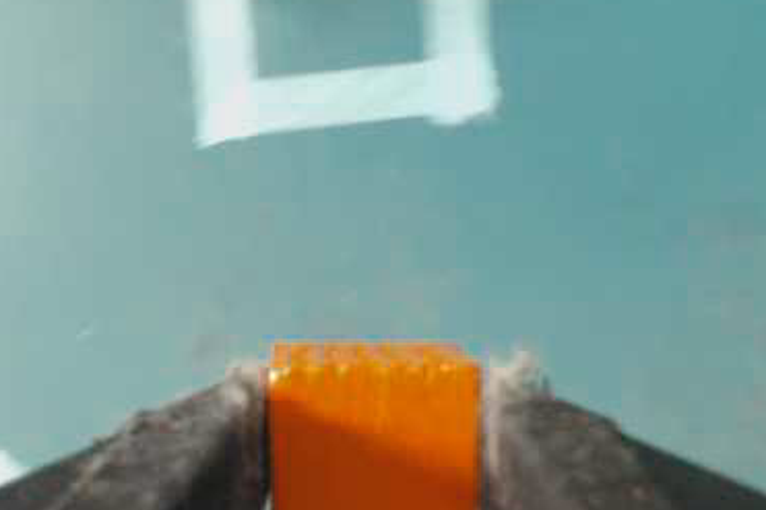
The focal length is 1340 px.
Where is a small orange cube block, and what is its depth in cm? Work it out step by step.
Pixel: (372, 455)
Endpoints: (271, 458), (480, 458)
Size in pixels = 480 - 271 = 209 px
Real size ~ 2.2 cm
Depth = focal length * real size / size in pixels = 1340 * 2.2 / 209 = 14.1 cm
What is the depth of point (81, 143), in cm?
31.4
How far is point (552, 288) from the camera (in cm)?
31.1
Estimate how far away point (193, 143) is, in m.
0.313
